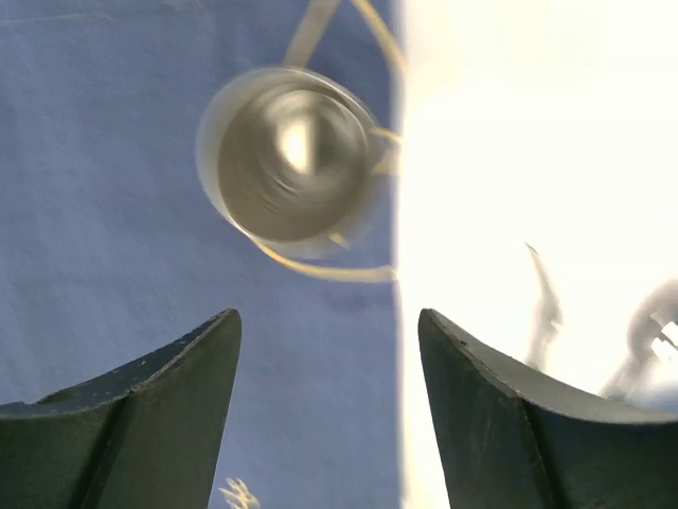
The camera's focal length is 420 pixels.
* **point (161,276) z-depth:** 11.2 inches
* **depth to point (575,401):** 2.8 inches
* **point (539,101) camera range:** 9.4 inches
